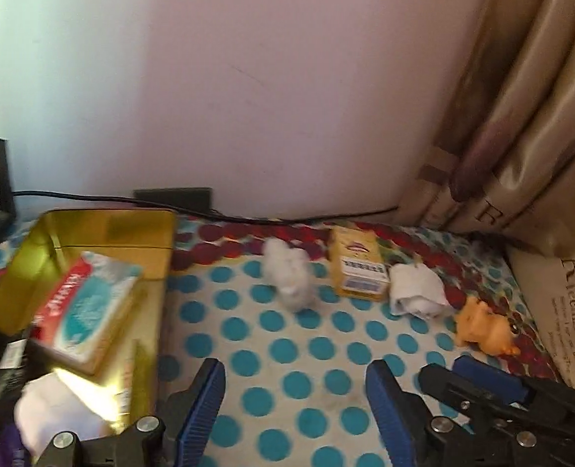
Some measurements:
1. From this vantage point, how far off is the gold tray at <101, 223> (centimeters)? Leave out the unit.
26.3
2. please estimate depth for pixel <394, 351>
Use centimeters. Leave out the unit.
25.2
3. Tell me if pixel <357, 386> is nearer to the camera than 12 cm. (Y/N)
N
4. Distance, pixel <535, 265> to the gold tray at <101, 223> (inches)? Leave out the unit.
23.9
